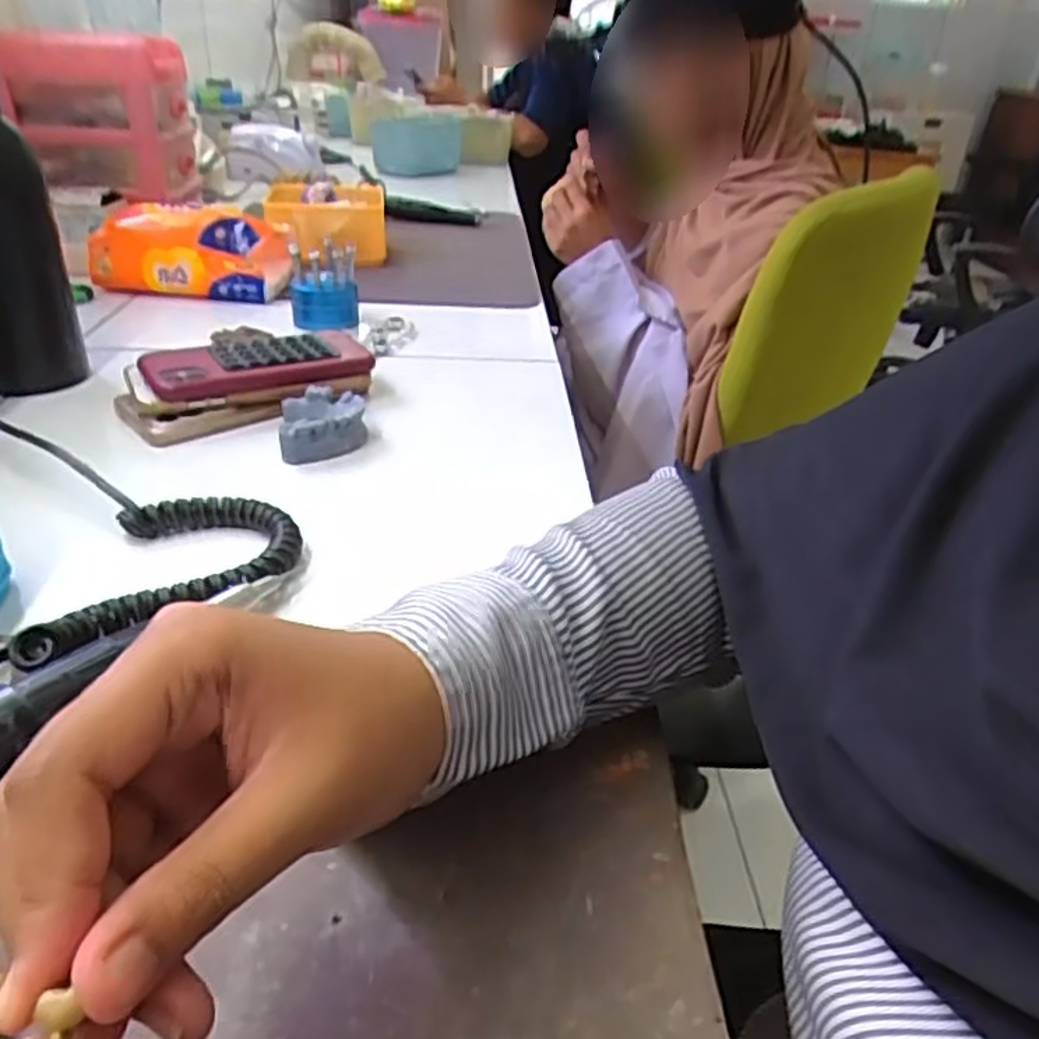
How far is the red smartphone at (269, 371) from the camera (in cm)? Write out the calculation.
Opposite edges: (144, 381), (364, 345)
Physical size across the line of sight ≈ 15.7 cm
Apparent size = √((364 - 144)² + (381 - 345)²) = 223 px
Focal length ≈ 820 px
Depth = focal length · physical size / apparent size = 820 · 15.7 / 223 = 57.7 cm
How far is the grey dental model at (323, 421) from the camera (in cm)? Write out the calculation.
Opposite edges: (279, 427), (367, 427)
Physical size across the line of sight ≈ 5.8 cm
Apparent size = 367 - 279 = 88 px
Depth = focal length · physical size / apparent size = 820 · 5.8 / 88 = 54.0 cm
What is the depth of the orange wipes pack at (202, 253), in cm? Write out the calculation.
Opposite edges: (87, 242), (290, 257)
Physical size across the line of sight ≈ 19.8 cm
Apparent size = √((290 - 87)² + (257 - 242)²) = 204 px
Depth = focal length · physical size / apparent size = 820 · 19.8 / 204 = 79.6 cm
